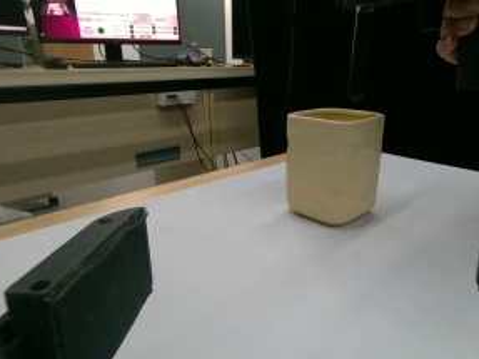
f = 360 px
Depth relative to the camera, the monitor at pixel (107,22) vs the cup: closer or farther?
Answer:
farther
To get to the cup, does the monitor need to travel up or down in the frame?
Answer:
down
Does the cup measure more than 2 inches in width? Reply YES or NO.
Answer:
YES
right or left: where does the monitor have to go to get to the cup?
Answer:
right
